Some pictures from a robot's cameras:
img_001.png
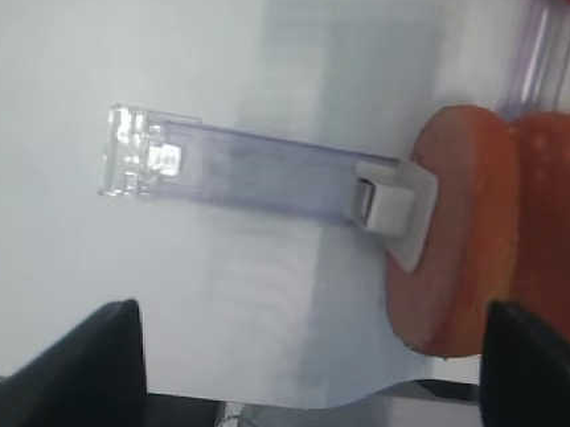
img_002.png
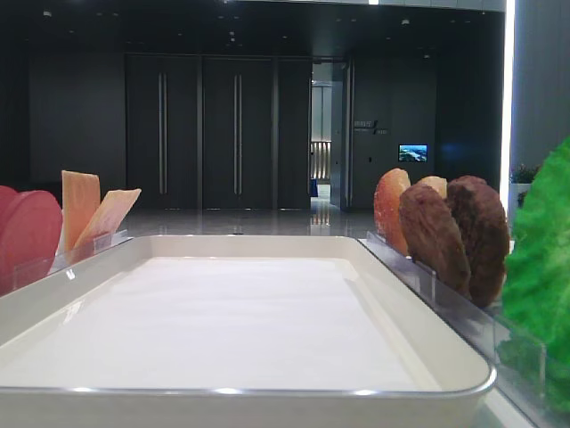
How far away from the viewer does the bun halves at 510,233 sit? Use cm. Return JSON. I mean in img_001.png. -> {"answer_cm": 19.8}
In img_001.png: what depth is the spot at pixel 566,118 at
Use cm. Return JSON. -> {"answer_cm": 23.1}
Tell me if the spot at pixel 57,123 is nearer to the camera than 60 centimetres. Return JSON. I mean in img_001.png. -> {"answer": true}
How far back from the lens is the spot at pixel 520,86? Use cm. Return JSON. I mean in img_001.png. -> {"answer_cm": 28.4}
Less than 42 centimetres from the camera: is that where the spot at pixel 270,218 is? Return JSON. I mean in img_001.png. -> {"answer": true}
